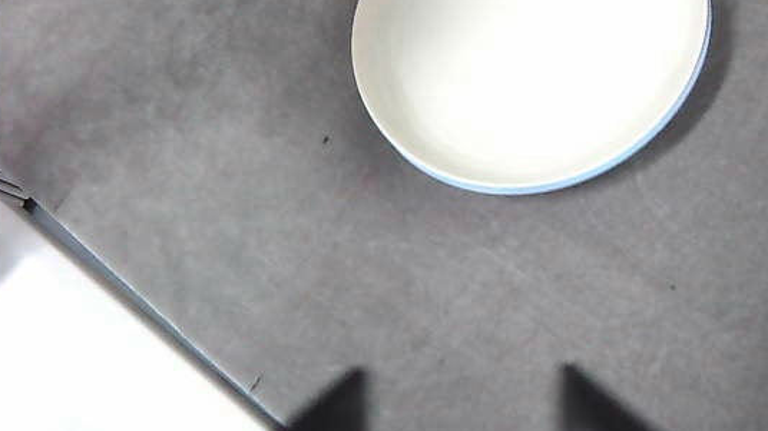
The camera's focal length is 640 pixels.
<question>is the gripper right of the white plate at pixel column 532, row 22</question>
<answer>no</answer>
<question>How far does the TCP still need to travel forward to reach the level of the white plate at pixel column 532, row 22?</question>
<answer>about 312 mm</answer>
